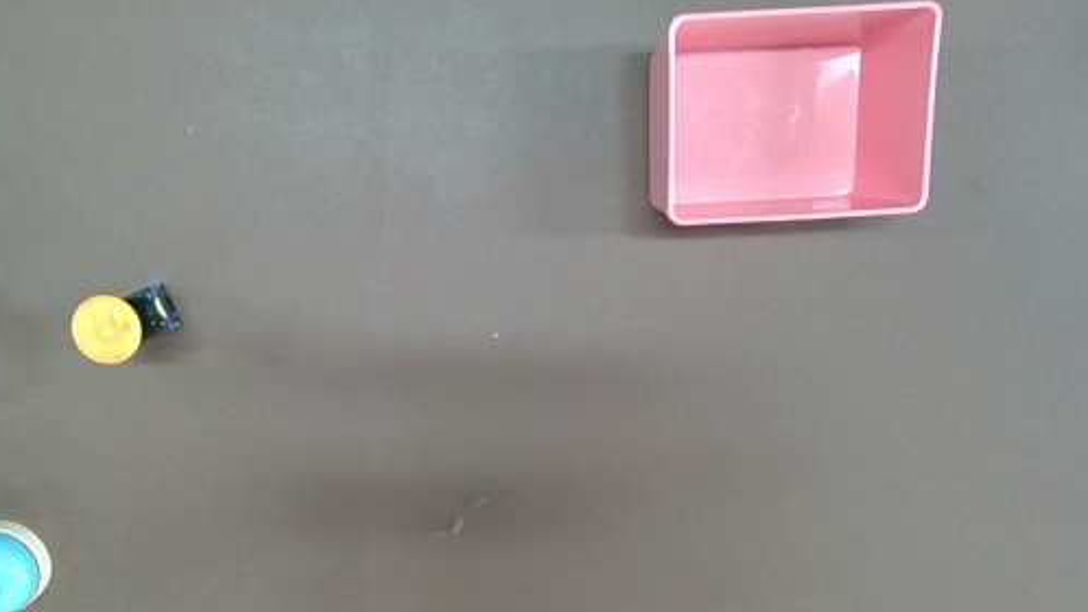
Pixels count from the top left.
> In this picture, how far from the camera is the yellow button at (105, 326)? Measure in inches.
About 18.5 in
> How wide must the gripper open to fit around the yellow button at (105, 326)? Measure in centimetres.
About 3.7 cm
